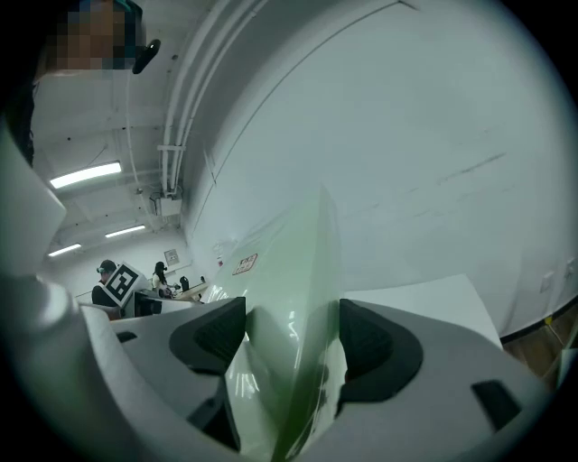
How far does point (397, 279) sit from point (168, 198)? (in inches) Digits only.
=> 159.1
What is the depth value of point (189, 148)? (in inches) Digits only.
=> 85.5
Seen from the camera, which is farther off, point (359, 214) or point (204, 250)?
=> point (204, 250)
Relative to the camera, is point (397, 279) nearer than point (321, 150)?
=> yes
